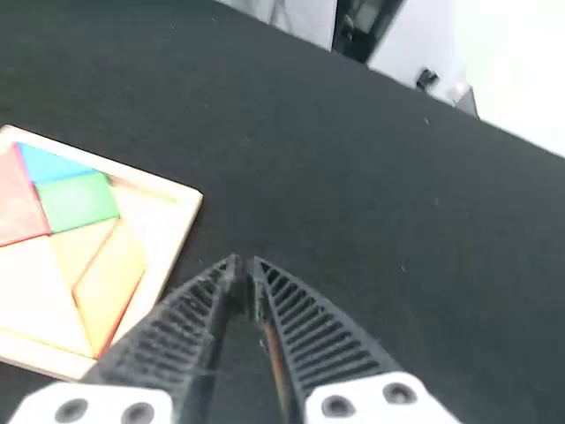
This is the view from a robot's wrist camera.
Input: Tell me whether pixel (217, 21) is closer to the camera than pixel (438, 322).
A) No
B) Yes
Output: A)
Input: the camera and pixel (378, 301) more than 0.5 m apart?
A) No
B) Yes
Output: A)
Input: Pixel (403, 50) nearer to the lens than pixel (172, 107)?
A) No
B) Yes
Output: A)
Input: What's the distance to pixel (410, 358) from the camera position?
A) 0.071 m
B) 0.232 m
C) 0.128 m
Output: B)
